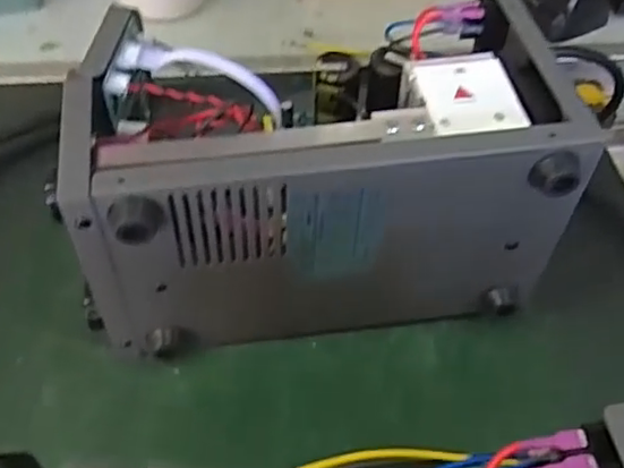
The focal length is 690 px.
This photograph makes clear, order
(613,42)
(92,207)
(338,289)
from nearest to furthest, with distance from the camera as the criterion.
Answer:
(92,207) < (338,289) < (613,42)

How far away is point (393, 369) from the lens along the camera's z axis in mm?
459

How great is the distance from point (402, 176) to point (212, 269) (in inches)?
5.39

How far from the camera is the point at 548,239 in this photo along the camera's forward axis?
1.390ft

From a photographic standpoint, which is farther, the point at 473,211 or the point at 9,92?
the point at 9,92

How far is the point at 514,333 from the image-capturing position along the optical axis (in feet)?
1.526

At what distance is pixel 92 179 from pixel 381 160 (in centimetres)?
14.4

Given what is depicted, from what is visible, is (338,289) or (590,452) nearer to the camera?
(590,452)

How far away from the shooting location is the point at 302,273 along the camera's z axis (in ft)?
1.312

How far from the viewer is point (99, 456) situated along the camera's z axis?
0.413 meters

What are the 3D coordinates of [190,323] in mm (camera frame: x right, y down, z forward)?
(-77, 57, 440)

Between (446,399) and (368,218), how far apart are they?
0.143m

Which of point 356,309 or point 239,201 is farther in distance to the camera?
point 356,309

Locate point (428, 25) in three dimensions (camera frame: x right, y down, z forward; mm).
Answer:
(77, -137, 459)

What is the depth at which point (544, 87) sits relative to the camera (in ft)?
1.297

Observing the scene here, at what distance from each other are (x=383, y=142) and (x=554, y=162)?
8.9 centimetres

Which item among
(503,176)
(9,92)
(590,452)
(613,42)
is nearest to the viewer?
(590,452)

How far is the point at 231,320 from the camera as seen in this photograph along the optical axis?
1.474 feet

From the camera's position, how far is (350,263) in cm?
40.4

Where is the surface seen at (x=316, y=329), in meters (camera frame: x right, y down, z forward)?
(0.003, 0.063, 0.460)

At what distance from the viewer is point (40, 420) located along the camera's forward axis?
0.423m

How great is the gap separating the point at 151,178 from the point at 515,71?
0.220 metres

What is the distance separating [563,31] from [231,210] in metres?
0.456
